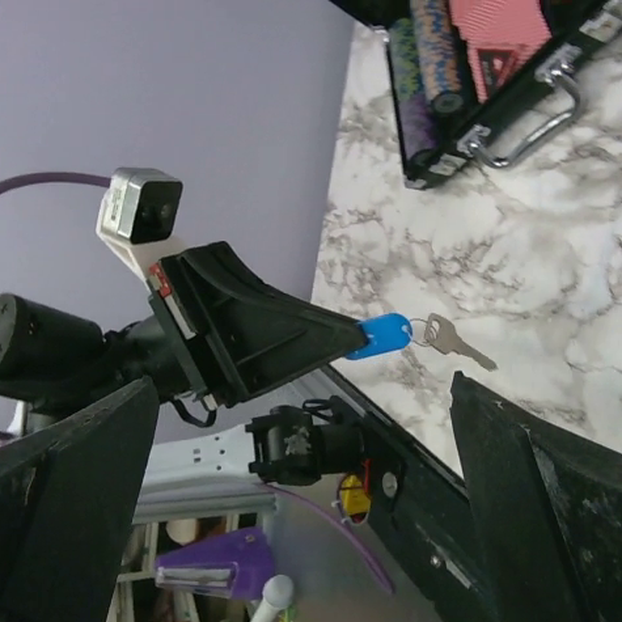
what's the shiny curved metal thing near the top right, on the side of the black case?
The case's carry handle

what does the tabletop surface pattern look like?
It has a white marble look with irregular grey-brown veining.

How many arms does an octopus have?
An octopus has eight arms.

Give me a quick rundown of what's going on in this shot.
A black robot gripper is holding a tag with a key attached over a marbled tabletop. An open case with poker chips and red-backed cards sits near the top right. Another robot arm and a container of assorted items are visible toward the bottom left, and the wrist camera's own dark fingers show at the lower edges.

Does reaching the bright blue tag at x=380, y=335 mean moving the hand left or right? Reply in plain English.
Compared with the jaws, the bright blue tag at x=380, y=335 is off to the right.

